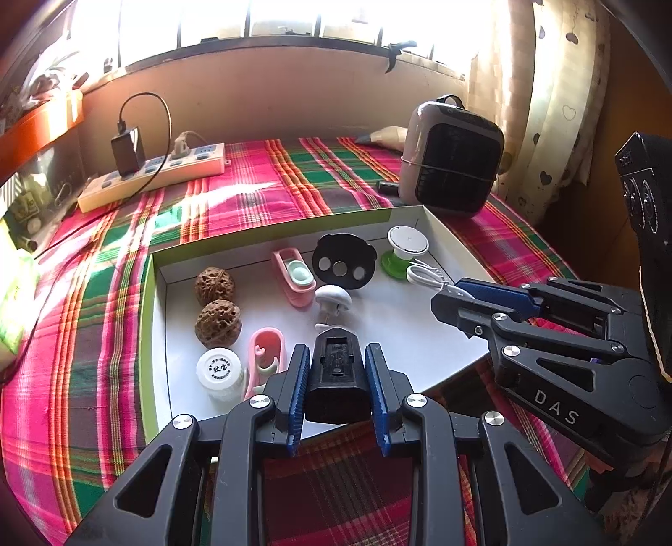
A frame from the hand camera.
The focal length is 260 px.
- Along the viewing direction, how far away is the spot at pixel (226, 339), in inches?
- about 5.5 inches
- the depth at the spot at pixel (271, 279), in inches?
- about 7.6 inches
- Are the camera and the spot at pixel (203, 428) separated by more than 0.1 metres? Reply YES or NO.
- NO
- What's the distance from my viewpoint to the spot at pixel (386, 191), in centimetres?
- about 30.8 centimetres
